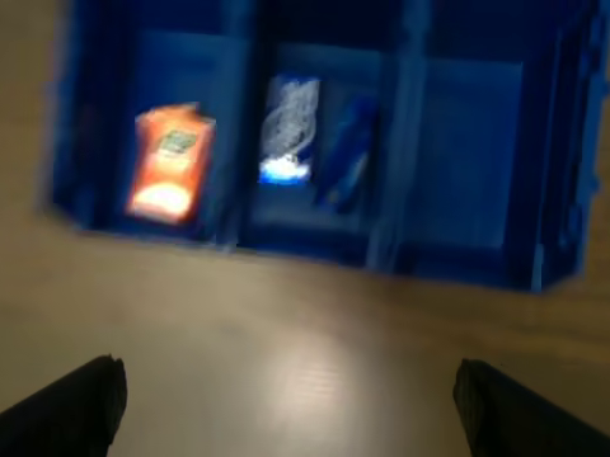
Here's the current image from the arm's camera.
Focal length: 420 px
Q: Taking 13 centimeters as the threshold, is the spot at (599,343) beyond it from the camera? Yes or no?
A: yes
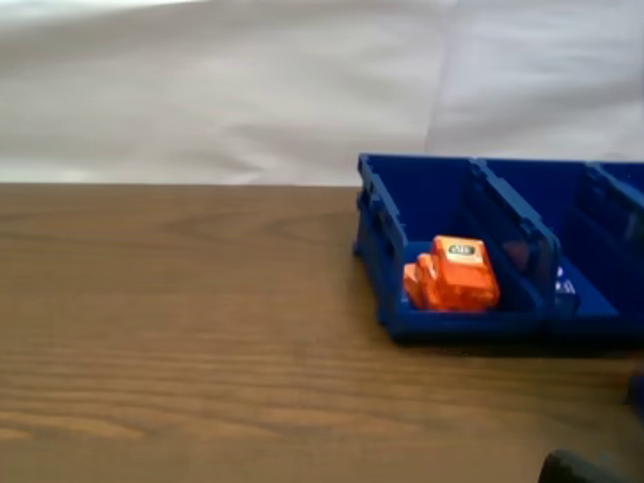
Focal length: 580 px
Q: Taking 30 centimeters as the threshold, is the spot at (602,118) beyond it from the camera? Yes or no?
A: yes
